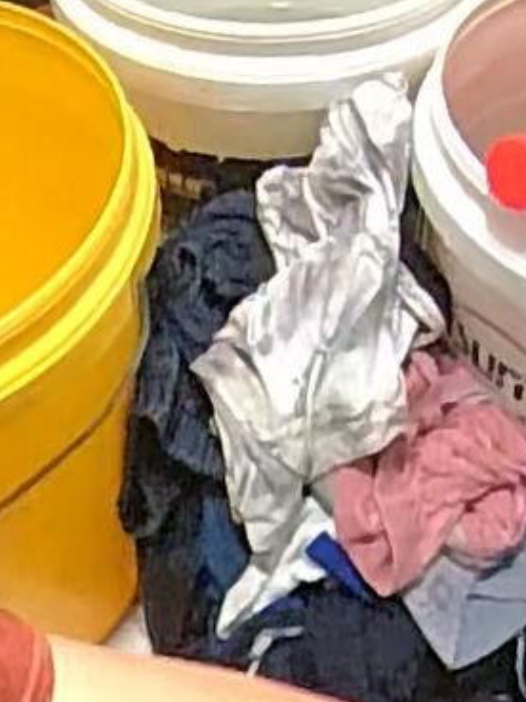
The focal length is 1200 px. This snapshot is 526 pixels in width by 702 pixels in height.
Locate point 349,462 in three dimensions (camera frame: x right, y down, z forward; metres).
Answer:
(0.047, 0.059, 0.665)

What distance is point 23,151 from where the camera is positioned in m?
0.745

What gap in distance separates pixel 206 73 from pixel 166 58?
2.6 cm

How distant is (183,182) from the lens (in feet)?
2.616

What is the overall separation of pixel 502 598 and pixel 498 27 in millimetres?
341

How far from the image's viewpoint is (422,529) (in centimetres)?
67.1

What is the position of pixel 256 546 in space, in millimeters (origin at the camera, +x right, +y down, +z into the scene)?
(-4, 103, 667)

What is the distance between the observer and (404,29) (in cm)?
69.5

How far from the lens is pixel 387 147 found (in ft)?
2.215

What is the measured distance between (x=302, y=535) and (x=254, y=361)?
0.323 ft

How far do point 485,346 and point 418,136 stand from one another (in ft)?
0.411

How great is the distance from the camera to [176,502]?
2.381ft

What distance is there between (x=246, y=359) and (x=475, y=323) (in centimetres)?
13.3

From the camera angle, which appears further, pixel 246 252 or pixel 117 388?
pixel 246 252

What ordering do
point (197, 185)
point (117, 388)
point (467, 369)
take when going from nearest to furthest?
point (117, 388) < point (467, 369) < point (197, 185)

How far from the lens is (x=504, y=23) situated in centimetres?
74.0

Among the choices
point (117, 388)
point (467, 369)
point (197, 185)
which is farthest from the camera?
point (197, 185)

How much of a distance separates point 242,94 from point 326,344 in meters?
0.162

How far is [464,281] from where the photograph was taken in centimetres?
67.8

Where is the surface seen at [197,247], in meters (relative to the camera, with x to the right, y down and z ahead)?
(-0.040, -0.063, 0.733)

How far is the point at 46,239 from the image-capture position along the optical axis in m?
0.775

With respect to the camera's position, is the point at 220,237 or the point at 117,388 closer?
the point at 117,388

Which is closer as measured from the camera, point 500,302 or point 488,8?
point 500,302
